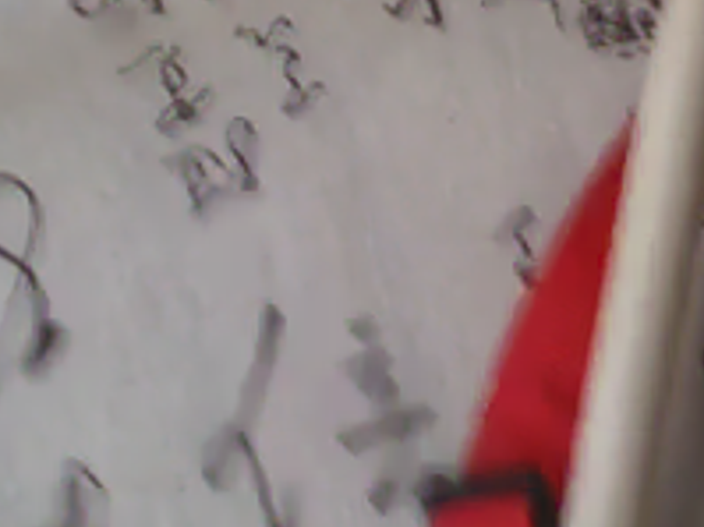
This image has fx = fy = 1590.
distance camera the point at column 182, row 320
31.6 cm.
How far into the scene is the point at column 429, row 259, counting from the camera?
31.2 cm.
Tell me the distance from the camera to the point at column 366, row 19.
31.5 cm.
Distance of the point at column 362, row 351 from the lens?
31.0 cm.
